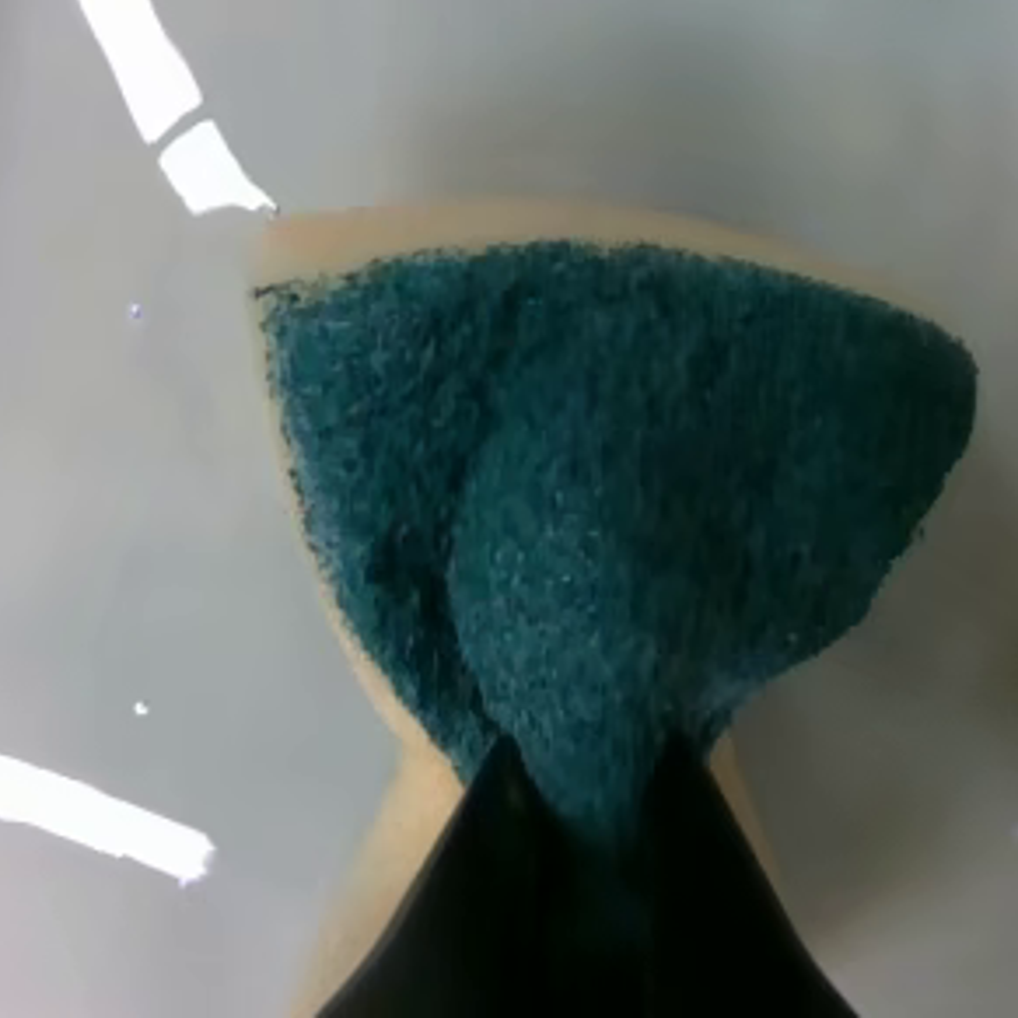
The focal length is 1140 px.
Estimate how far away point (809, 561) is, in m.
0.103
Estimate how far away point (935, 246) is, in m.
0.120
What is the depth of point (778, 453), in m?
0.101
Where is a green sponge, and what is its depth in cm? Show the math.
Location: (624, 439)
Endpoints: (418, 252), (804, 658)
Size in pixels = √((804 − 418)² + (658 − 252)²) = 560 px
Physical size ≈ 5.0 cm
Distance from the camera = focal length × physical size / size in pixels = 1140 × 5.0 / 560 = 10.2 cm
